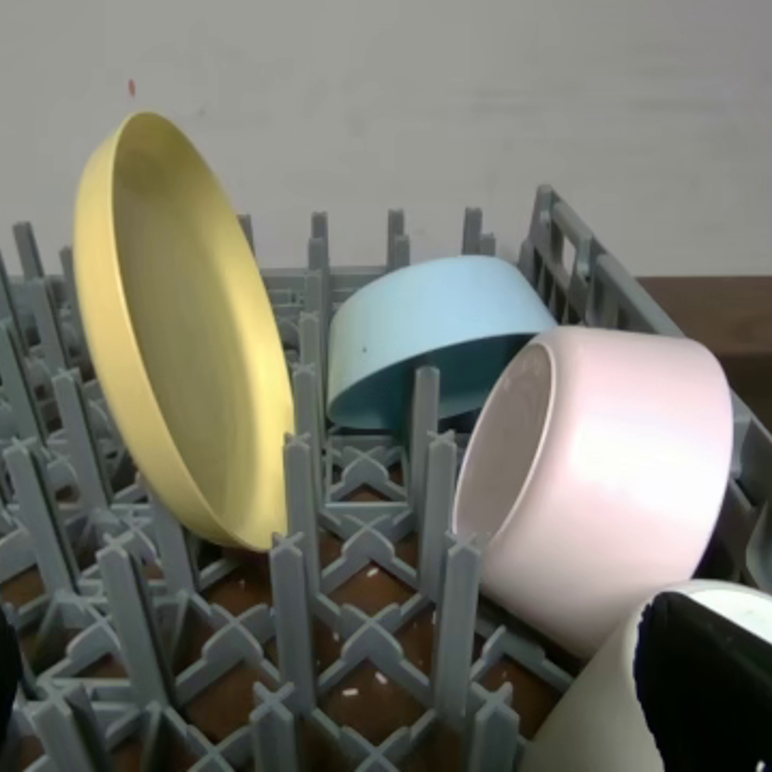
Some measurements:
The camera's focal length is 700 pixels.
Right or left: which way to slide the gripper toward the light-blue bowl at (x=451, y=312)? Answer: right
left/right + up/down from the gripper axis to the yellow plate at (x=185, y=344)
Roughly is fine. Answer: left by 0.06 m, down by 0.05 m
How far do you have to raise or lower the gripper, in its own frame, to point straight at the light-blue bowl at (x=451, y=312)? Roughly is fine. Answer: down by 0.03 m
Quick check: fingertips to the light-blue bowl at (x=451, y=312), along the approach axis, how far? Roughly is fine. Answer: 0.21 m
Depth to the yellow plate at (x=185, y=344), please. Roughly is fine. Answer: 0.32 m
